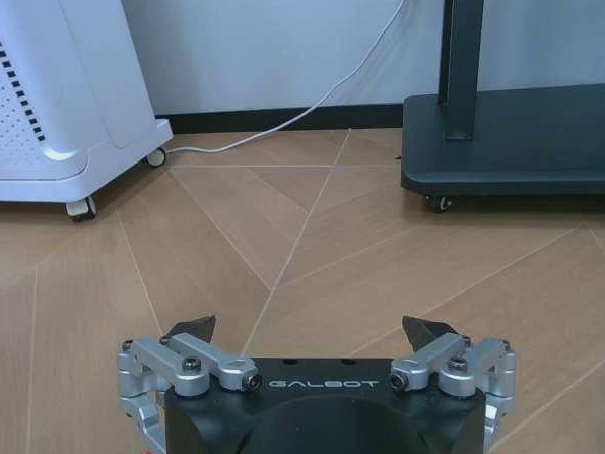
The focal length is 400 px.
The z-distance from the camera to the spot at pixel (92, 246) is 654 mm.
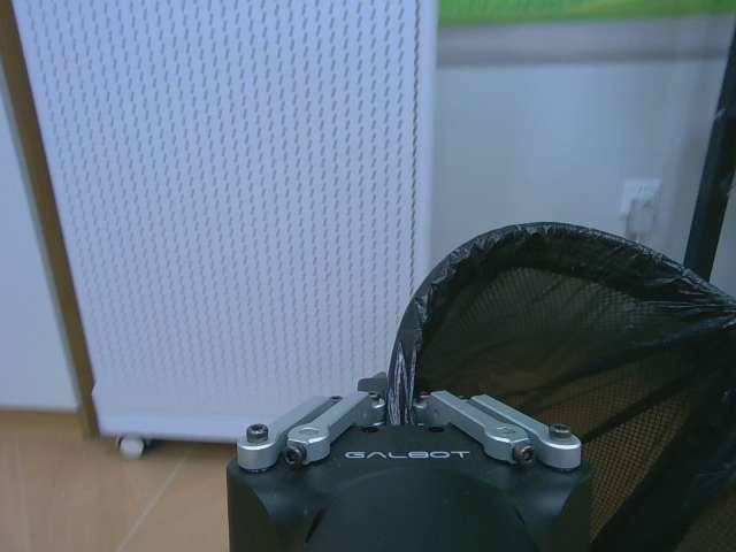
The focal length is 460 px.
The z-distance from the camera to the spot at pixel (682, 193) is 1026 mm.
